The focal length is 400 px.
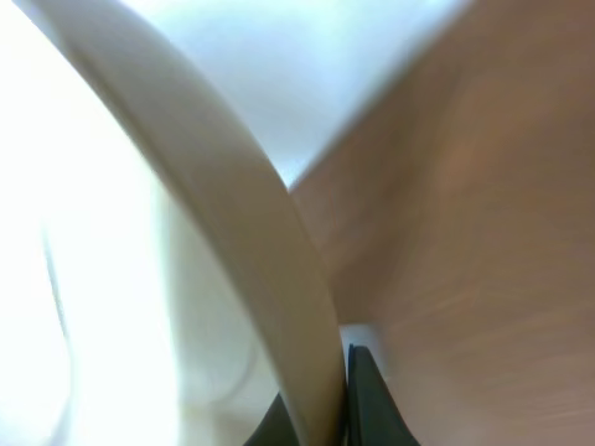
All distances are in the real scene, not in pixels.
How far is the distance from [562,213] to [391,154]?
19.4 cm

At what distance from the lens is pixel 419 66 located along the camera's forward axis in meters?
0.42

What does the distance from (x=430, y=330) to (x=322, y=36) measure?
0.30 meters

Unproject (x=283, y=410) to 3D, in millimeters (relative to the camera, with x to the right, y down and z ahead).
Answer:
(-2, 30, 65)

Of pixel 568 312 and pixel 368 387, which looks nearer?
pixel 368 387

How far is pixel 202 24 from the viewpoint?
0.33m

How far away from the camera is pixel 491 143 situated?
1.145 feet

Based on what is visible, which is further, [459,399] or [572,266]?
[459,399]

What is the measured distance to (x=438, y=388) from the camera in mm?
391

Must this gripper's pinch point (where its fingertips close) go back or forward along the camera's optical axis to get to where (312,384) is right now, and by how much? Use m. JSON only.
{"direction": "back", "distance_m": 0.022}

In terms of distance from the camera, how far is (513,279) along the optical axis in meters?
0.33

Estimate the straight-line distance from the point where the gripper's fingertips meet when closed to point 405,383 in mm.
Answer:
375

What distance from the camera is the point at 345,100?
0.46 metres

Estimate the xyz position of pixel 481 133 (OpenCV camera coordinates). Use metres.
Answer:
(0.169, -0.083, 0.357)

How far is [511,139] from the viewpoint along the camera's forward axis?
0.33m

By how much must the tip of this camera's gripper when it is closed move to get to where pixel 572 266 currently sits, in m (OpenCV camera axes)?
(0.204, -0.001, 0.197)

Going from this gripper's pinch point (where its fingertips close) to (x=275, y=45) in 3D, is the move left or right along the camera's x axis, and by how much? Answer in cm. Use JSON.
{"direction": "left", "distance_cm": 2.6}

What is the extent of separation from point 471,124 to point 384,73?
0.12 m

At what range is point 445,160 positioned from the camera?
0.39 m

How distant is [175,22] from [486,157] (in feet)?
0.94

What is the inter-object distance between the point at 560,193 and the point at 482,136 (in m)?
0.09

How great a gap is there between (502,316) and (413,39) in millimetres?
283

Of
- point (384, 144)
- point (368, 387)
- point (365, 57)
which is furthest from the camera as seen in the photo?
point (384, 144)

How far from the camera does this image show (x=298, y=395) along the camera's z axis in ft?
0.22

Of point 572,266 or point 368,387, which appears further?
point 572,266

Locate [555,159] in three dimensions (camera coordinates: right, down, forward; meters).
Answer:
(0.205, -0.051, 0.303)

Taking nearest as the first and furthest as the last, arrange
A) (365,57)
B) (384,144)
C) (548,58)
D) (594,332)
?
(594,332) → (548,58) → (365,57) → (384,144)
